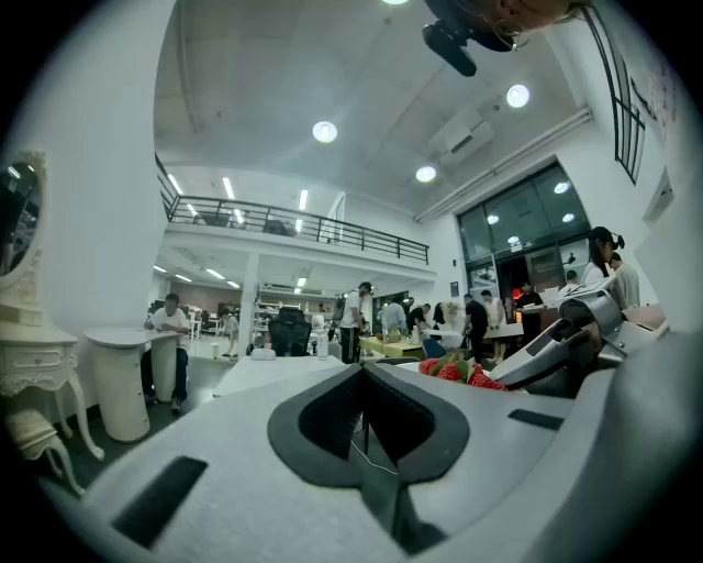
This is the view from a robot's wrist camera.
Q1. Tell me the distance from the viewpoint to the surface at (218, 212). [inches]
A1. Its depth is about 127.6in.

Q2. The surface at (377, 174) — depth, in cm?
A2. Approximately 481.2cm.

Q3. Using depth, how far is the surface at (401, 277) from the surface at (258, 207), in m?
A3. About 4.659m.

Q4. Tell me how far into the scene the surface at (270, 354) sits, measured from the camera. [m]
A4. 1.044m.

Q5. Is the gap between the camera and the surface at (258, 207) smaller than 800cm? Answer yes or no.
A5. Yes

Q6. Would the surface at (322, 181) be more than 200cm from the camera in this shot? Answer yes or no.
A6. Yes

